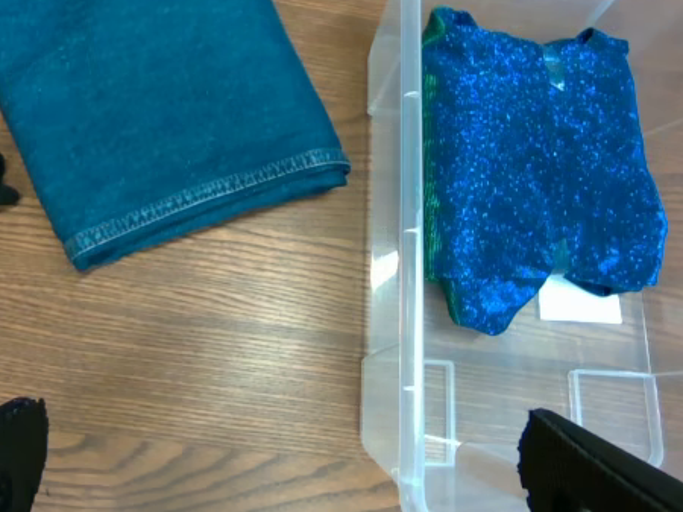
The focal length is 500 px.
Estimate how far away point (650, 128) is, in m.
0.444
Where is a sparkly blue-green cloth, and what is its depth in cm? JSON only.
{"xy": [544, 205], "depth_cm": 39.1}
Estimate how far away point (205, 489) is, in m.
0.340
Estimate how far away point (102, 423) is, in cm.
34.1
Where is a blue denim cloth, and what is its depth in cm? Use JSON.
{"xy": [163, 107], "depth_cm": 34.1}
